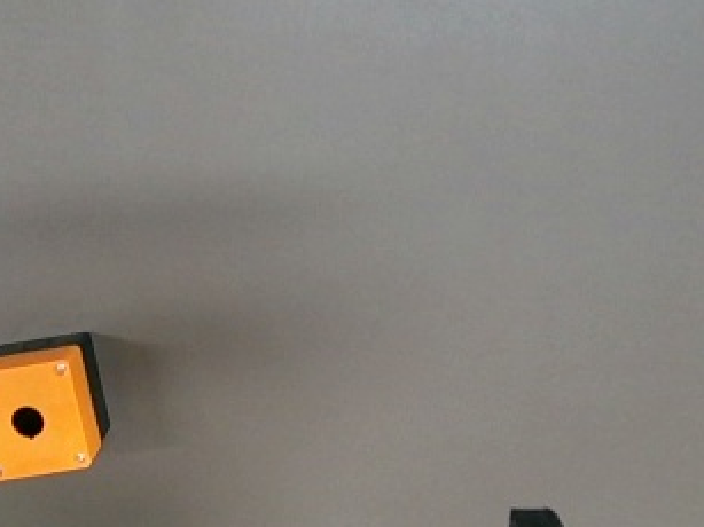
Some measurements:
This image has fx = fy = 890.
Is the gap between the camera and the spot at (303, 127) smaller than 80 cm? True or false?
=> True
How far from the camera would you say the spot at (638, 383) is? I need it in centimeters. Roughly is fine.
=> 67
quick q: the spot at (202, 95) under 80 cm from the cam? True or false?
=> True
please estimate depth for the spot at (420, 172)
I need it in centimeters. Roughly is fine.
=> 63
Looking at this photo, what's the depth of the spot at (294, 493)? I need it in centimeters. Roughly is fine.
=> 68
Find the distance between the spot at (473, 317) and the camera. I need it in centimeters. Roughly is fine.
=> 66
